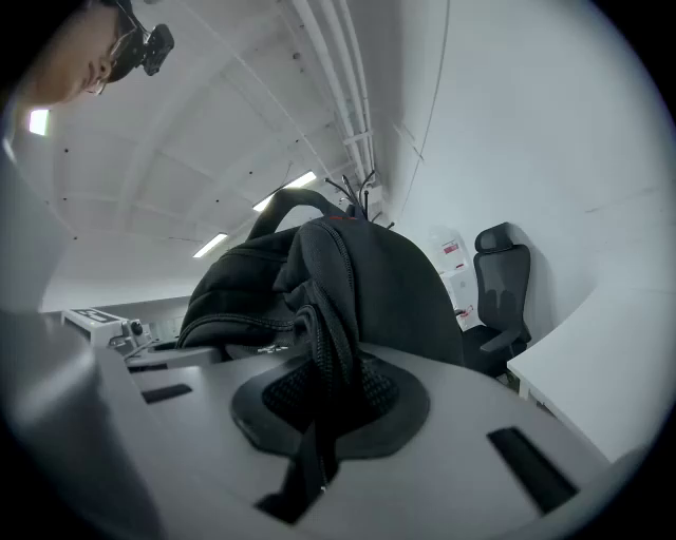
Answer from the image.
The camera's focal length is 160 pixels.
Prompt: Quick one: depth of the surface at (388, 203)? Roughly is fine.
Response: 415 centimeters

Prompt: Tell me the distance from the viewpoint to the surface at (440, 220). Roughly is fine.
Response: 167 centimeters

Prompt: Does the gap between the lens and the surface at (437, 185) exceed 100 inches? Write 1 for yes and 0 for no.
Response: 0

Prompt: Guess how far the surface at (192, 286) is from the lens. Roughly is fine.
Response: 362 centimeters

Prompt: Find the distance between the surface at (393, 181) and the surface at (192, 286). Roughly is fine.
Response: 579 centimeters

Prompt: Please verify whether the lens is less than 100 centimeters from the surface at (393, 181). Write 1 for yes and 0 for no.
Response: 0

